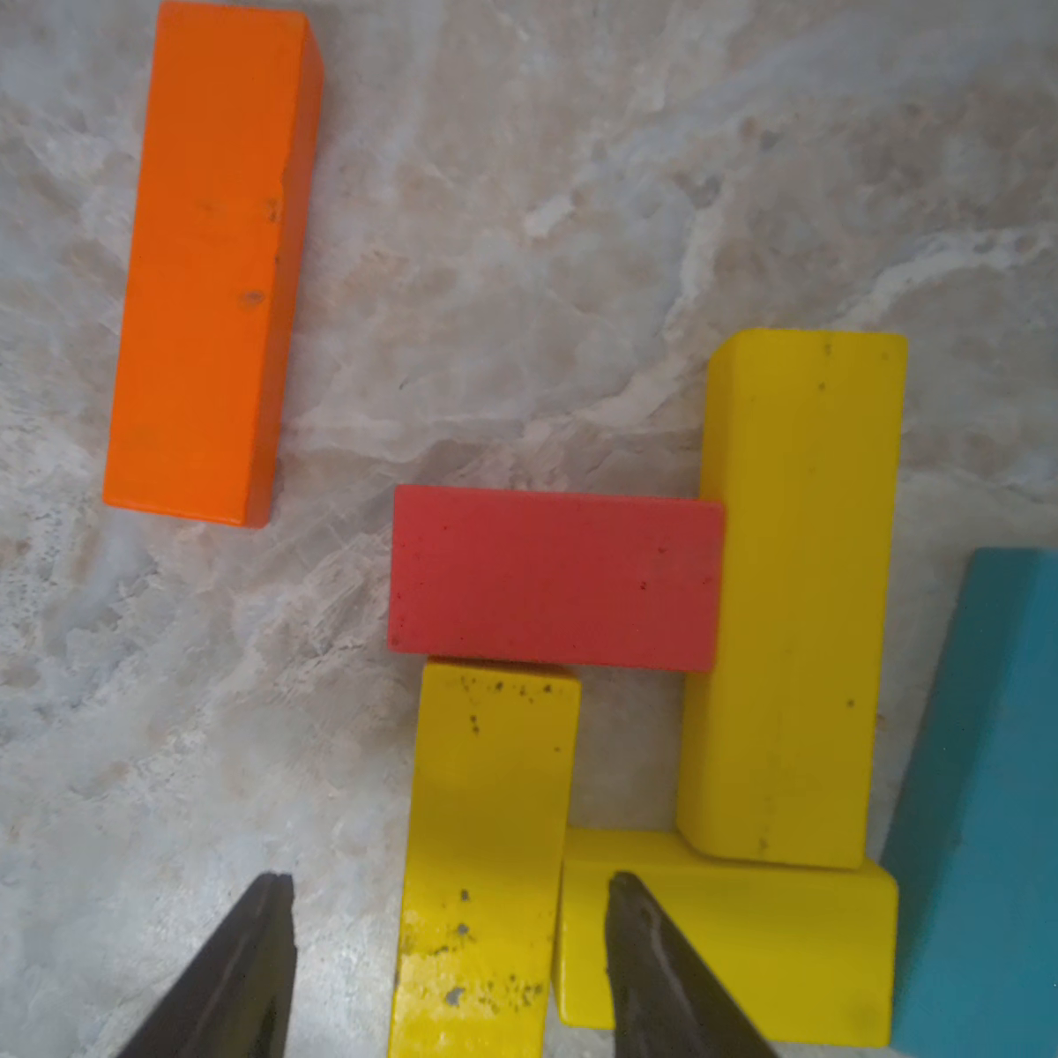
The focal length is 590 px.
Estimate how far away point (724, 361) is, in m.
0.114
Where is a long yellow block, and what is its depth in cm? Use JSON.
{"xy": [483, 853], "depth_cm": 11.6}
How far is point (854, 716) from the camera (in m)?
0.112
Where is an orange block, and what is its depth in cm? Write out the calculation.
Pixel: (212, 264)
Edges: (131, 253), (299, 272)
Span in the image = √((299 − 131)² + (272 − 253)²) = 169 px
True span ≈ 3.2 cm
Distance = focal length × true span ÷ span in the image = 590 × 3.2 ÷ 169 = 11.2 cm
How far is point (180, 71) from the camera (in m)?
0.114
